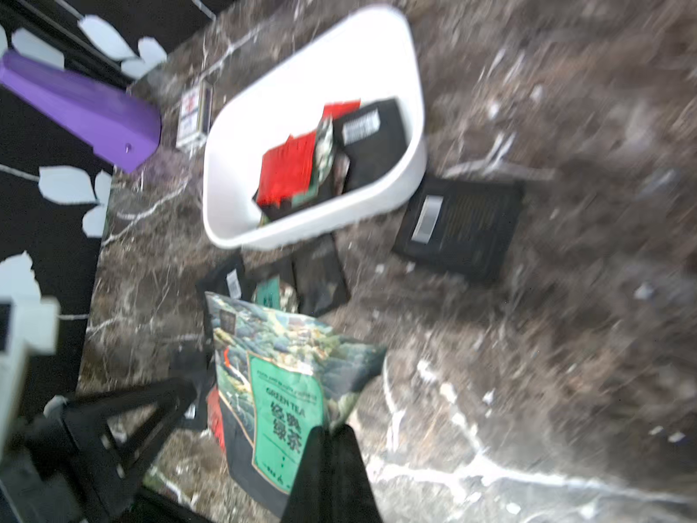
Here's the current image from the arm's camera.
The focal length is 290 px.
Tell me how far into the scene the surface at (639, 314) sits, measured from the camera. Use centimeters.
~19.9 cm
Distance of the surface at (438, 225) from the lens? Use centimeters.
~26.3 cm
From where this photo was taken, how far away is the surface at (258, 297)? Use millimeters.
~335 mm
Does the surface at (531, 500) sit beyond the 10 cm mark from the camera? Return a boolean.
true
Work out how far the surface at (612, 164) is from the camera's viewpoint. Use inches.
~8.7 in
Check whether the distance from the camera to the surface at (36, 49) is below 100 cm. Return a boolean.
true
